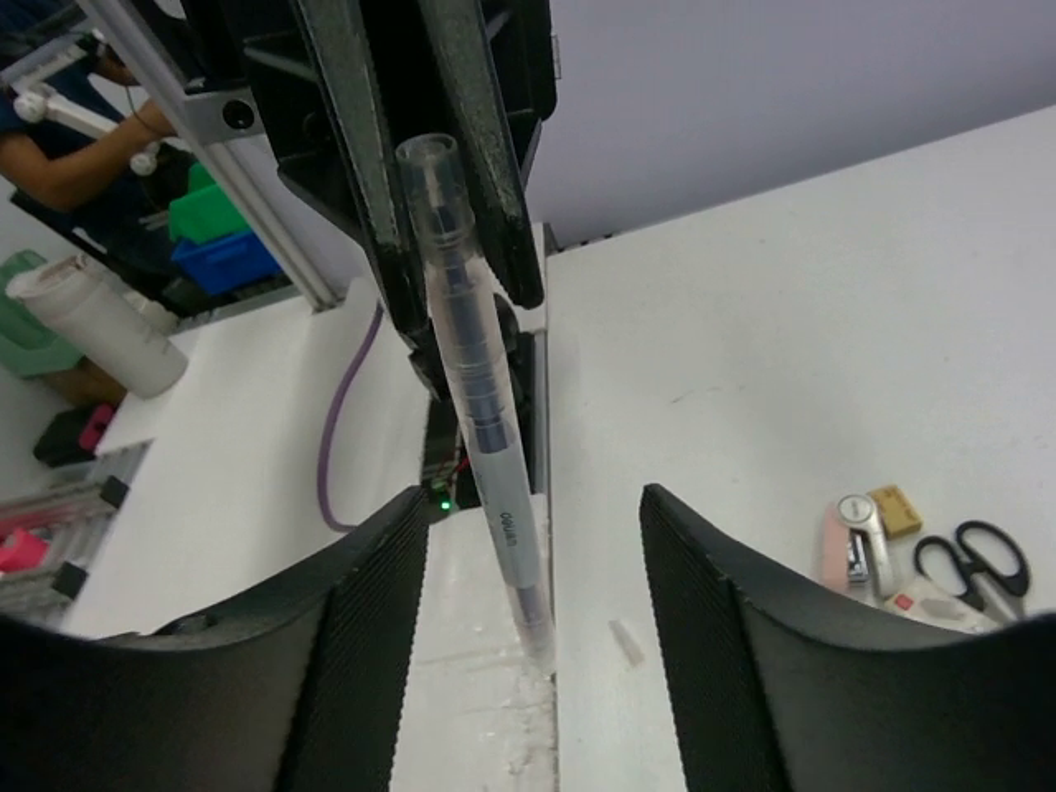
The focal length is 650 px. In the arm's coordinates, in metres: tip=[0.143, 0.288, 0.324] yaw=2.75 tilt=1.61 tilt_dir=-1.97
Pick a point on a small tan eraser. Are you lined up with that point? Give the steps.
Small tan eraser: at (900, 518)
Going straight down, the gripper lands at: (723, 784)
Offset right in the picture ≈ 0.140 m
Offset up in the picture ≈ 0.141 m
Picture right, in the arm's axes = (cos(yaw), sin(yaw)) = (cos(2.75), sin(2.75)) = (-0.924, 0.382)
Picture up, in the arm's axes = (-sin(yaw), cos(yaw)) = (-0.382, -0.924)
Move = offset right · picture right + offset up · picture up = 0.140 · (-0.924, 0.382) + 0.141 · (-0.382, -0.924) = (-0.183, -0.077) m
Target = tip + move = (0.143, 0.288) + (-0.183, -0.077) = (-0.040, 0.211) m
Distance to move = √((-0.183)² + (-0.077)²) = 0.199 m
Lined up (within 0.02 m)? 0.199 ≥ 0.02, so no
